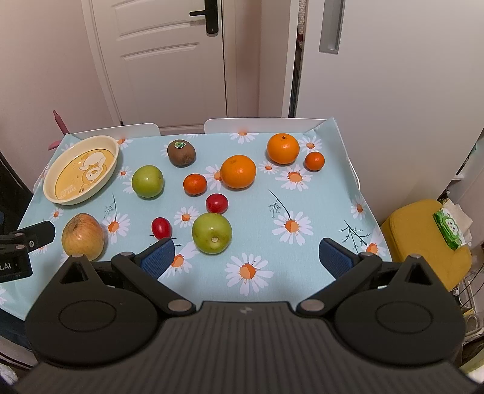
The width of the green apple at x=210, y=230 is 5.2 centimeters.
